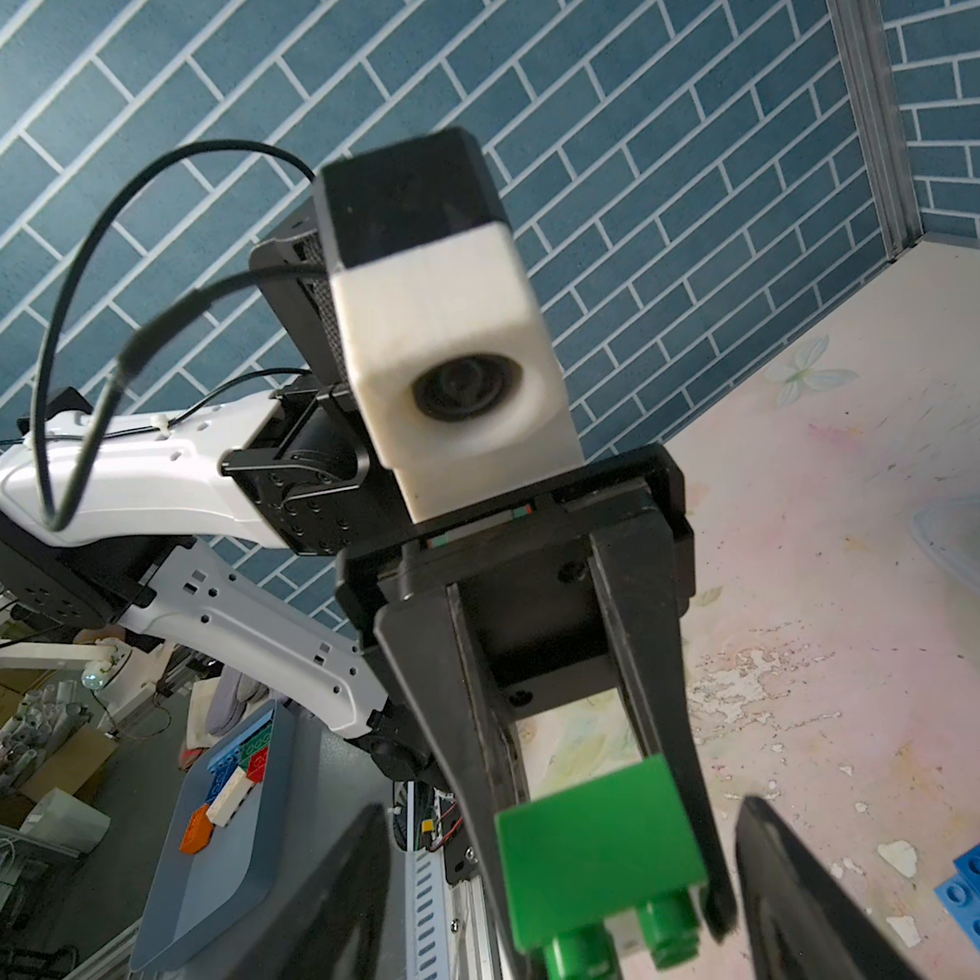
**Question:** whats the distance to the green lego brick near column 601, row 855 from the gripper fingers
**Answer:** roughly 0.014 m

